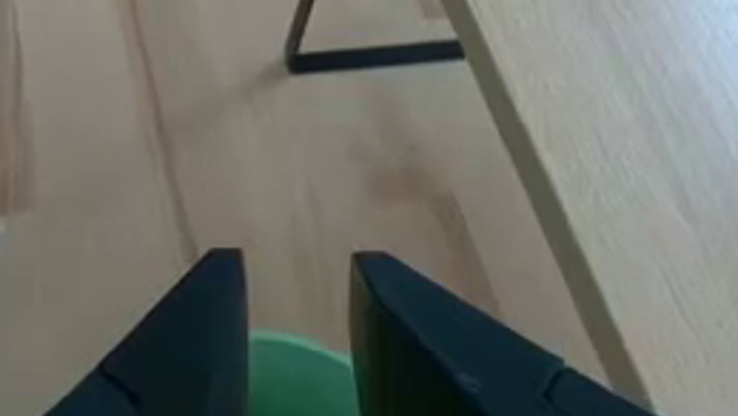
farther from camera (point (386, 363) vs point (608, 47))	Point (608, 47).
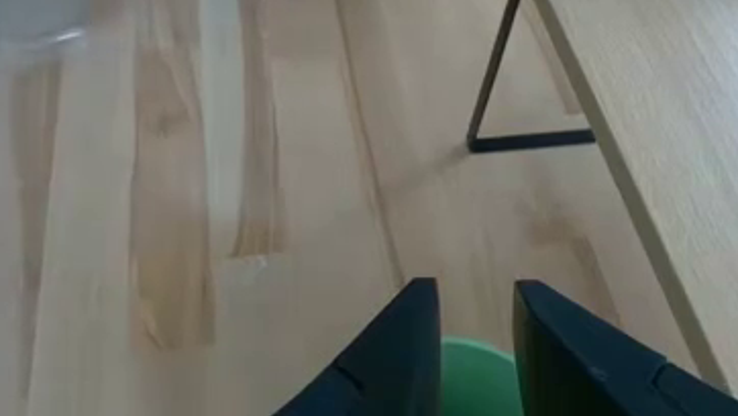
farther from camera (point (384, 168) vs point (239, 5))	Point (239, 5).
